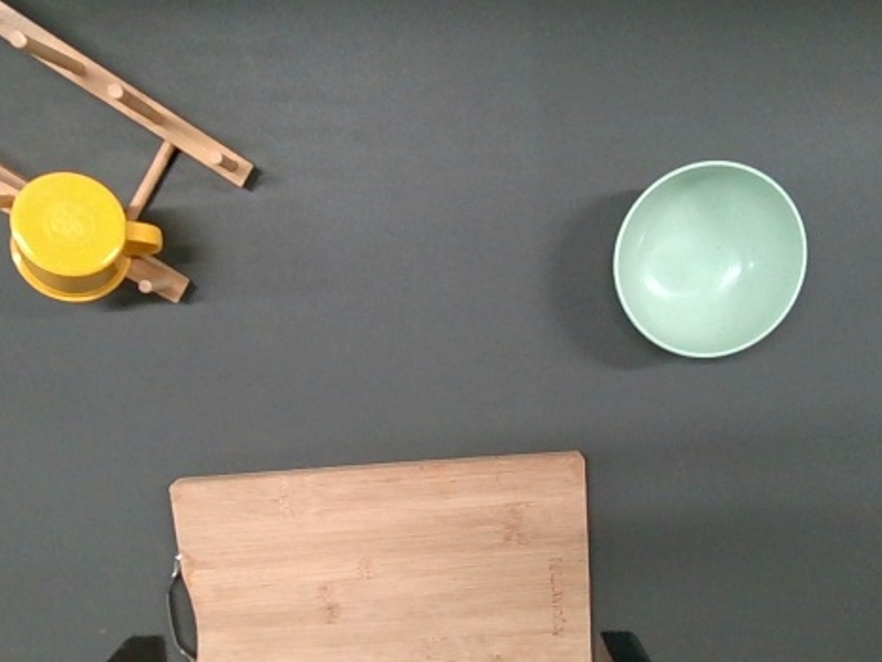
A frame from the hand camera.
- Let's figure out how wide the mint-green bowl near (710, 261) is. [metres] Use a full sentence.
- The real-world width of the mint-green bowl near (710, 261) is close to 0.13 metres.
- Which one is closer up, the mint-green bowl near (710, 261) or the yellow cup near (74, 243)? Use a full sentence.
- Of the mint-green bowl near (710, 261) and the yellow cup near (74, 243), the one in front from the camera's view is the yellow cup.
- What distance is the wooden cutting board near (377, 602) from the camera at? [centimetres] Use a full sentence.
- The estimated depth of the wooden cutting board near (377, 602) from the camera is 60 centimetres.
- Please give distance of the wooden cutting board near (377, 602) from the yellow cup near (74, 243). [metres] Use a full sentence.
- From the wooden cutting board near (377, 602) to the yellow cup near (74, 243) it is 0.35 metres.
